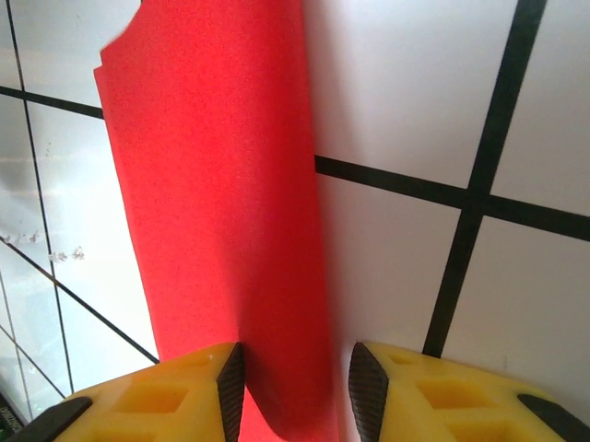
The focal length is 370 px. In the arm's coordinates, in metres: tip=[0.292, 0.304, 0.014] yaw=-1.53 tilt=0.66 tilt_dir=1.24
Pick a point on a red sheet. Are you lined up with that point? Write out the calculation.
Red sheet: at (204, 89)
Going straight down, the gripper lands at: (302, 359)
Gap right in the picture ≈ -0.017 m
Gap up in the picture ≈ 0.066 m
Picture right, in the arm's axes = (cos(yaw), sin(yaw)) = (cos(-1.53), sin(-1.53)) = (0.041, -0.999)
Picture up, in the arm's axes = (-sin(yaw), cos(yaw)) = (0.999, 0.041)
Move = gap right × picture right + gap up × picture up = -0.017 × (0.041, -0.999) + 0.066 × (0.999, 0.041) = (0.065, 0.020) m
Goal = tip + move = (0.292, 0.304) + (0.065, 0.020) = (0.357, 0.324) m
Length of the move = √(0.065² + 0.020²) = 0.068 m
Lined up (within 0.02 m)? 0.068 ≥ 0.02, so no
